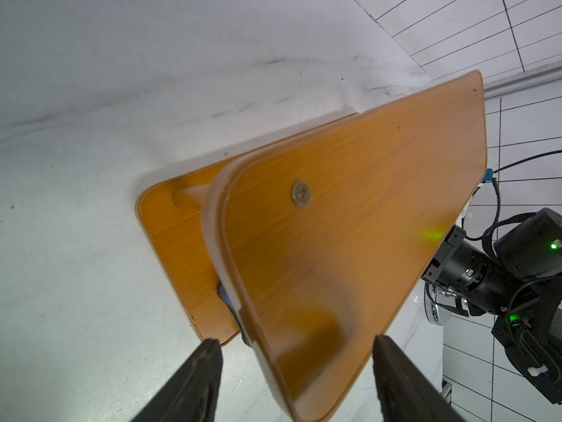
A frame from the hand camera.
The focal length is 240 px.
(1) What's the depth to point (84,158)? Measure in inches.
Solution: 6.1 in.
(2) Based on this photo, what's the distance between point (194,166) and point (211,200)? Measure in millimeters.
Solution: Around 148 mm.
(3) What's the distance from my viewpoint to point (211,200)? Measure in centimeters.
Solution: It's 6.4 cm away.
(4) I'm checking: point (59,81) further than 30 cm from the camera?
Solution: Nope.
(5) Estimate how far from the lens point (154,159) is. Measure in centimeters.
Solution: Looks like 18.0 cm.
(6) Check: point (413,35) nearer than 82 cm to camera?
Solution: Yep.
